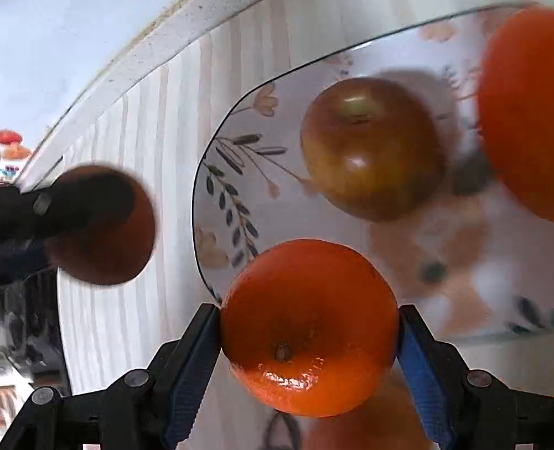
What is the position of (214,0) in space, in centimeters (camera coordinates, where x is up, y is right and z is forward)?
(19.6, -5.9, 25.1)

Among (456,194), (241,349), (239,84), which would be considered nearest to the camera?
(241,349)

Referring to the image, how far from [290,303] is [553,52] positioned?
0.115m

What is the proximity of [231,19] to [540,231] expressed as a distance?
11.69 inches

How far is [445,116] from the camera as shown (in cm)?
15.7

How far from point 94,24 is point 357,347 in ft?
1.153

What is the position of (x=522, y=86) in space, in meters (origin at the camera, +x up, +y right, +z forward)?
(0.044, 0.076, 0.080)

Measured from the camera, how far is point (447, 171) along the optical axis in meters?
0.156

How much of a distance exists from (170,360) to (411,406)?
0.114 m

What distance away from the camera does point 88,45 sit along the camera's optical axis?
0.288 m

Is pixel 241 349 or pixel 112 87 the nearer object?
pixel 241 349

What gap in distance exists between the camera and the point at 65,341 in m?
0.442

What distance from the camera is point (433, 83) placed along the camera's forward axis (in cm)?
15.9

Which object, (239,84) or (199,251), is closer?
(199,251)

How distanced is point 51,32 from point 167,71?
0.140m

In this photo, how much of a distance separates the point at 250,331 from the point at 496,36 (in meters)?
0.134

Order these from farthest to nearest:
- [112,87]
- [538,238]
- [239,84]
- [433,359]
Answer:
[112,87], [239,84], [538,238], [433,359]

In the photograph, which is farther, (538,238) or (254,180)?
(254,180)

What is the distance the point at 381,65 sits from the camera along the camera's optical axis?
169 millimetres

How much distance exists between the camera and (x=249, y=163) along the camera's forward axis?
227 millimetres

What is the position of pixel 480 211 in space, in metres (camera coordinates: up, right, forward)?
(0.007, 0.098, 0.145)

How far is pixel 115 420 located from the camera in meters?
0.058

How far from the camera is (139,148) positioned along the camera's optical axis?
1.101ft
